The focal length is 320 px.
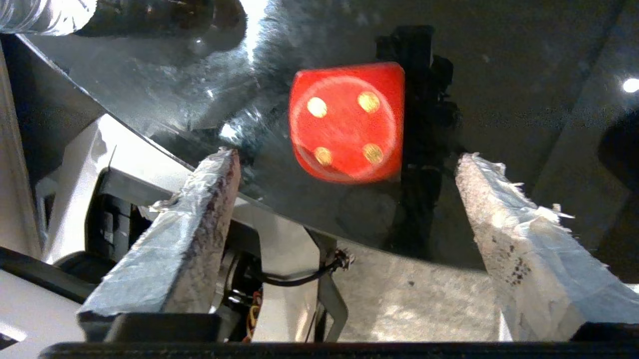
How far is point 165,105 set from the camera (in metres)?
0.225

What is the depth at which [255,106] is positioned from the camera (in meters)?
0.208

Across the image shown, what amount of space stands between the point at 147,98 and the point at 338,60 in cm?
13.7

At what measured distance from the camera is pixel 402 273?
0.886 m

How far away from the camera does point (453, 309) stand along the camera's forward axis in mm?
883

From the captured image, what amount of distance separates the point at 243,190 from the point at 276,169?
1.14 inches

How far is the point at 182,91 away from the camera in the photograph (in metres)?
0.220

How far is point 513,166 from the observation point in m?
0.172

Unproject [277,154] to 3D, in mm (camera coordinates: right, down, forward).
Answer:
(-28, -18, 215)

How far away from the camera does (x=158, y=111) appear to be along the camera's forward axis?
0.226m

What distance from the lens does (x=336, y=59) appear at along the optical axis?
0.188 meters

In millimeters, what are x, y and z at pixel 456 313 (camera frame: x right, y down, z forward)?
(379, 369, 889)

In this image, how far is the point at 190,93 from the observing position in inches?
8.62

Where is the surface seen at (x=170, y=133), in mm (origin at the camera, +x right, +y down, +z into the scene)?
(-107, -34, 230)
